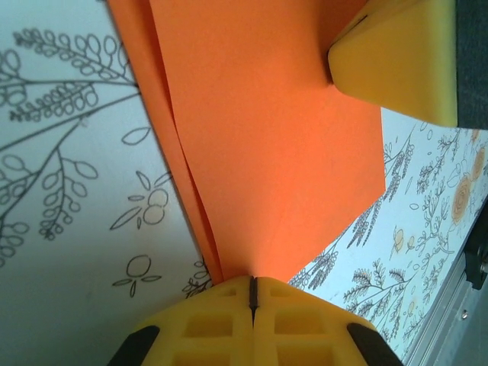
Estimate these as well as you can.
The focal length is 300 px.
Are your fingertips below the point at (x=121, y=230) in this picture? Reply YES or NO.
YES
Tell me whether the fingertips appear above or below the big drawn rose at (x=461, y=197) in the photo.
below
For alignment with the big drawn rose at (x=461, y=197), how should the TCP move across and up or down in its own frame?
6.6 in right, 1.6 in down
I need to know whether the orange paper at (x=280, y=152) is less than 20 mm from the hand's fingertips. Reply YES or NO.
NO
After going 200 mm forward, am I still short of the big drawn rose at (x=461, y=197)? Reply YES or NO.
NO
